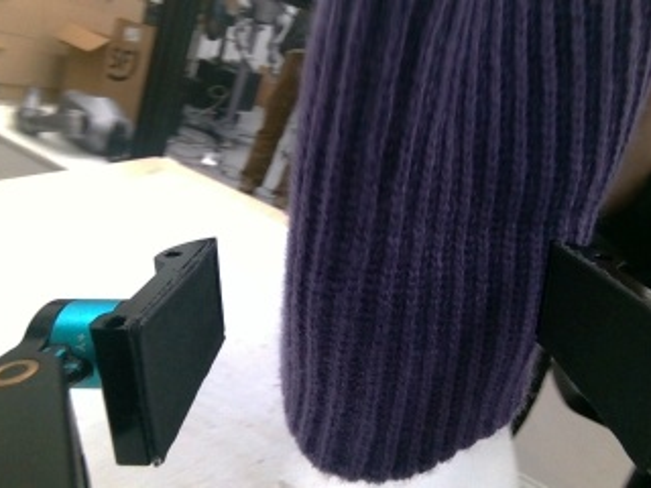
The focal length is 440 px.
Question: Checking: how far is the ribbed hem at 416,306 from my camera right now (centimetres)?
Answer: About 11.3 centimetres.

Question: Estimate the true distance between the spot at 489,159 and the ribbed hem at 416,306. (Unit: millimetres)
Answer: Roughly 41 millimetres.

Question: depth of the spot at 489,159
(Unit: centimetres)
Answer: Roughly 10.6 centimetres.

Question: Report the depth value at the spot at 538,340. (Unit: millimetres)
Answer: Its depth is about 100 millimetres.

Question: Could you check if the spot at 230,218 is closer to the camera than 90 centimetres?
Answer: yes

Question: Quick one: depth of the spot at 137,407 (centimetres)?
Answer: Roughly 7.1 centimetres from the viewpoint.

